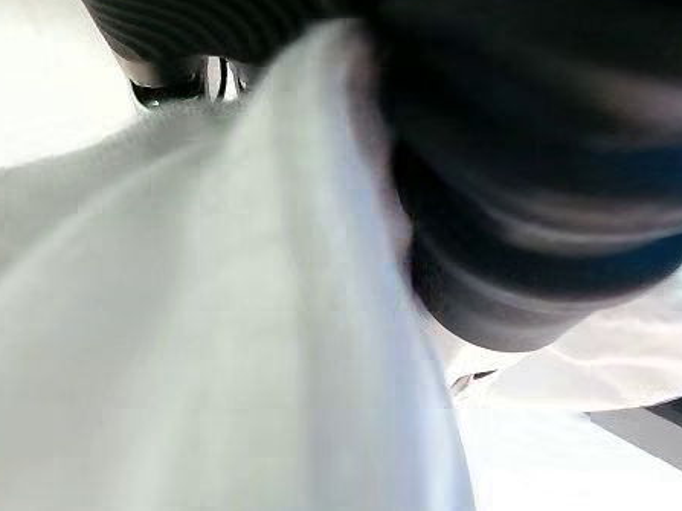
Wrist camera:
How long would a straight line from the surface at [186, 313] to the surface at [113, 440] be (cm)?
3.7 cm.

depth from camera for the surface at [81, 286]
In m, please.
0.106 m.

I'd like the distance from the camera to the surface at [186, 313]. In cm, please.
8.7 cm.

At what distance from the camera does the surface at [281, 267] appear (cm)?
7.6 cm.

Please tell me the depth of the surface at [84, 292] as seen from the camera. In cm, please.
10.6 cm.

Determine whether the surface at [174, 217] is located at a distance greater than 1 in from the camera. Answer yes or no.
Yes.

